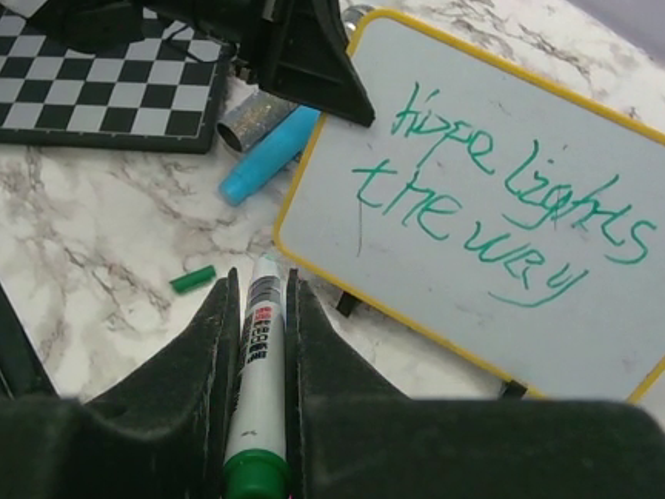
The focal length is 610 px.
(1) Give the depth of the point at (636, 375) relative to the camera. In centimetres, please.
Solution: 44.6
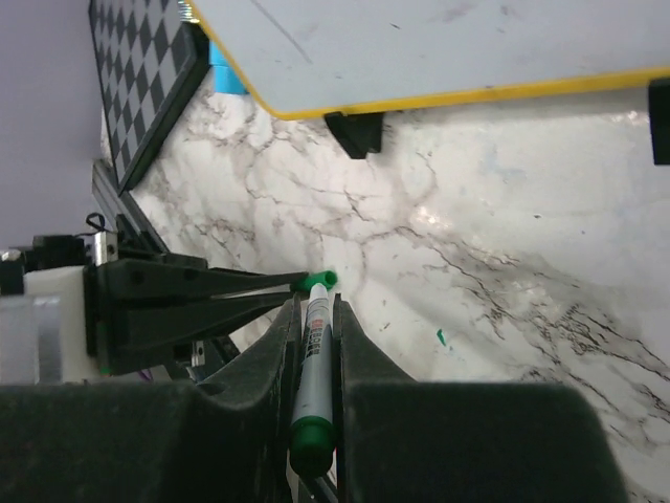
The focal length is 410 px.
(2) Give the depth of the point at (126, 158) relative to the camera. In centimetres, please.
Solution: 54.6
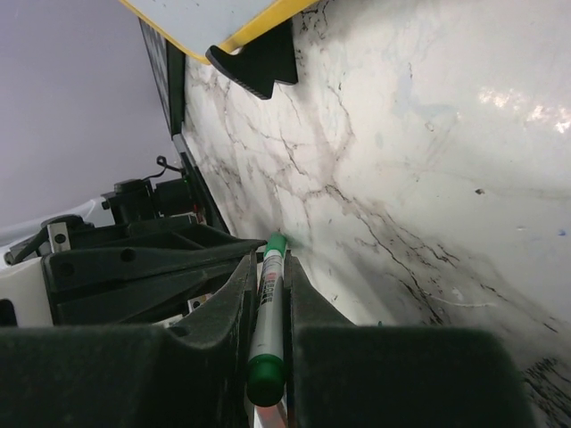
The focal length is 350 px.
(3) Give the depth of the point at (451, 300) relative to the camera. In centimetres, please.
Solution: 10.0
